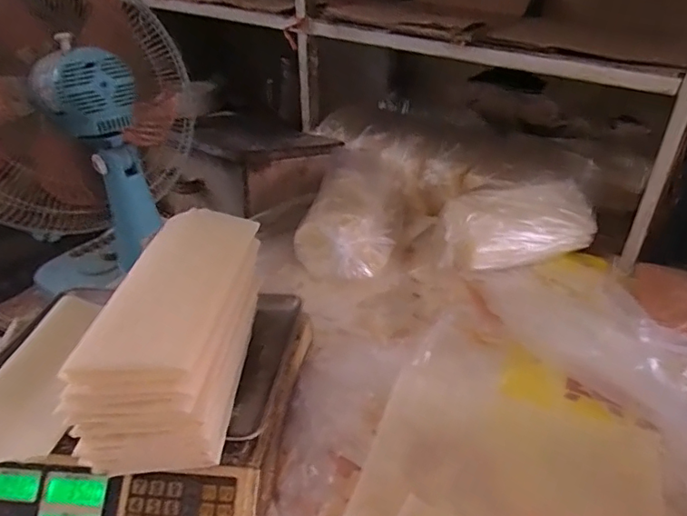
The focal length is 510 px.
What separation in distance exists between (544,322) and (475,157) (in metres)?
0.406

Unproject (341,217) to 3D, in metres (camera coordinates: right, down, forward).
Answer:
(-0.002, -0.067, 0.850)

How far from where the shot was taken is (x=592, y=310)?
2.448 ft

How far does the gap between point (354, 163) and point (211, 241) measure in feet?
1.609

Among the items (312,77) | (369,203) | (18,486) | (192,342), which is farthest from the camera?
(312,77)

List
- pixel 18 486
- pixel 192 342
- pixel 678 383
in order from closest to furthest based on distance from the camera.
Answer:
1. pixel 192 342
2. pixel 18 486
3. pixel 678 383

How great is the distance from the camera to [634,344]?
67.3 cm

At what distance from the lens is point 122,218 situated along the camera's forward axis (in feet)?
2.653

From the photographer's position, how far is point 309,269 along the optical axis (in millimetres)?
879

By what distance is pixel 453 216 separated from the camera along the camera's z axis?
856mm

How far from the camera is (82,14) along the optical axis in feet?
2.847

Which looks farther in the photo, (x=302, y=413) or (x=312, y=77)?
(x=312, y=77)

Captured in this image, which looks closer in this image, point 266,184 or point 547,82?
point 266,184

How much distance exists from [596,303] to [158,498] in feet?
2.097

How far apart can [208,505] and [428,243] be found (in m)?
0.616

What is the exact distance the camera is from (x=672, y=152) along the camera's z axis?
0.747 meters

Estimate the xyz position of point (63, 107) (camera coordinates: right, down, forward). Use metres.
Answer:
(-0.374, -0.201, 0.713)

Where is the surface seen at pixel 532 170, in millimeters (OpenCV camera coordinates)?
(357, -166, 947)

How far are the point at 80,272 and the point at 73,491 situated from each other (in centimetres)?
46.0

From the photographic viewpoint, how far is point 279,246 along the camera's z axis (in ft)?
3.268

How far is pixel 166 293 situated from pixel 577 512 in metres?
0.493

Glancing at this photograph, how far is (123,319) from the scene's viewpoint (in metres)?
0.479

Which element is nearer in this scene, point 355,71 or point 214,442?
point 214,442
